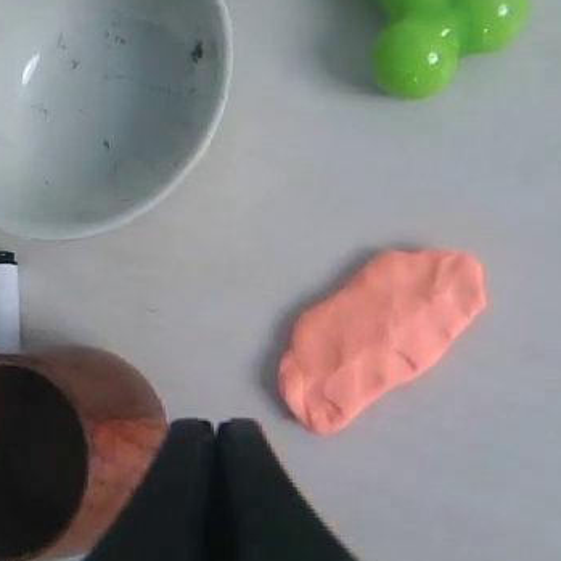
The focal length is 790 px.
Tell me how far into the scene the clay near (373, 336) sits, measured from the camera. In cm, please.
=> Approximately 29.1 centimetres.
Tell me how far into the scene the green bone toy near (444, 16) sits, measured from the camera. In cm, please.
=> Approximately 28.7 centimetres.
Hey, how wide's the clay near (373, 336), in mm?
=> It measures about 41 millimetres.
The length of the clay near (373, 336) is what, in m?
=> 0.086 metres.
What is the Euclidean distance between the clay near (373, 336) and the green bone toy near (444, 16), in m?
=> Roughly 0.118 metres.
